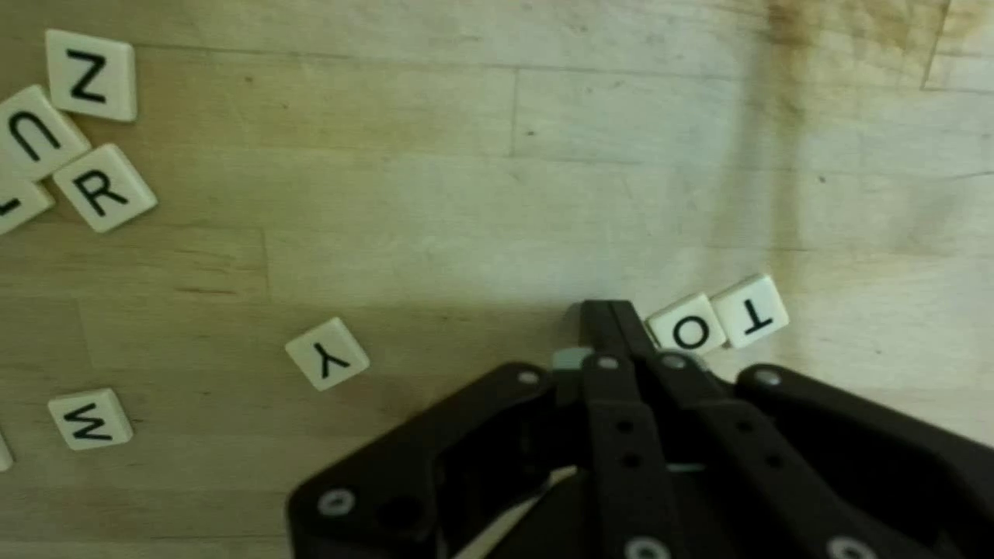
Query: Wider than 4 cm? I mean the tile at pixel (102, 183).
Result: No
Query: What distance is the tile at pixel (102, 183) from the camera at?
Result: 15.0 cm or so.
